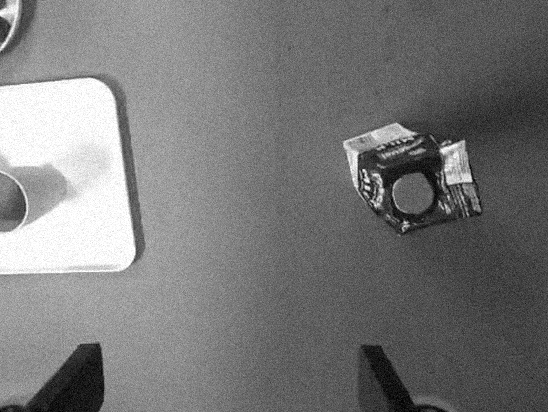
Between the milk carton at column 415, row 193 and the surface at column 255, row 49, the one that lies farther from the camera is the surface at column 255, row 49.
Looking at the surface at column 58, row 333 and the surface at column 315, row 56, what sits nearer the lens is the surface at column 315, row 56.
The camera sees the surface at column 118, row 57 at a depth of 547 mm.
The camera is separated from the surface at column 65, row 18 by 541 mm.
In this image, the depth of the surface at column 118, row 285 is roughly 620 mm.
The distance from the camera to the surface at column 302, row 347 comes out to 618 mm.
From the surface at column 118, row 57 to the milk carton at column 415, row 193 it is 408 mm.
